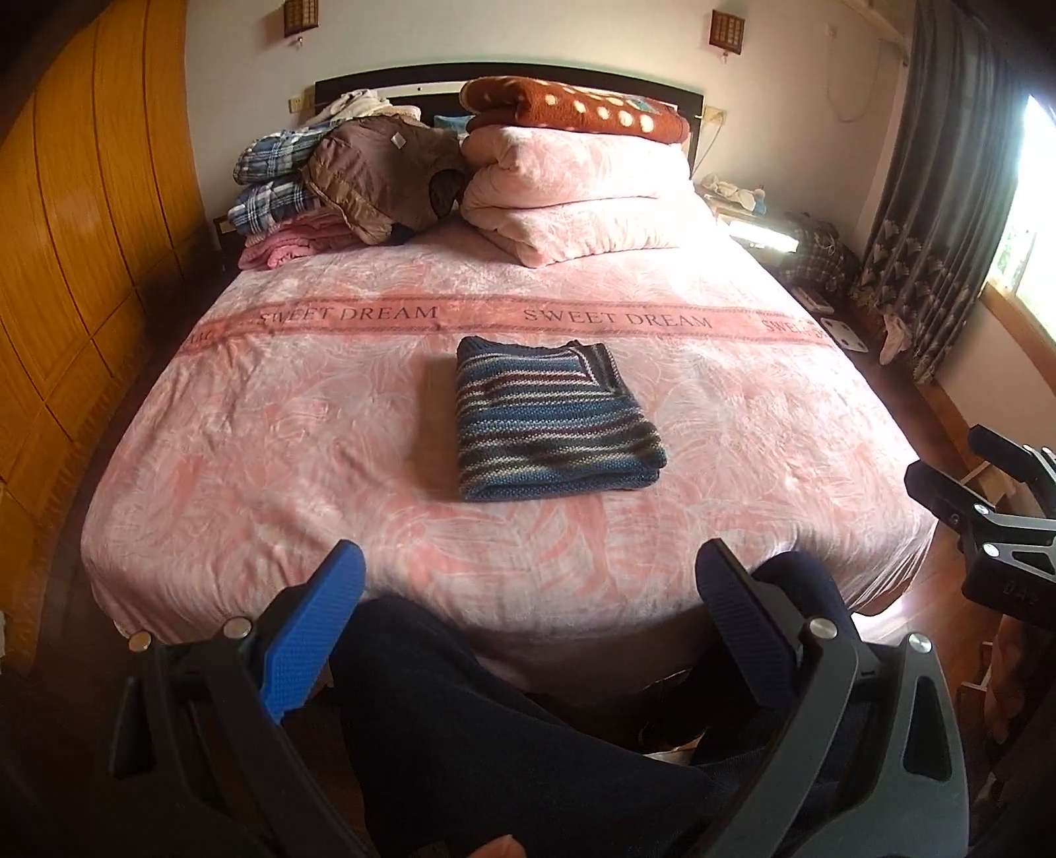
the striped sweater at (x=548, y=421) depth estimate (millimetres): 508
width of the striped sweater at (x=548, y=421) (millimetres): 240
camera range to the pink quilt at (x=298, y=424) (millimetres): 543
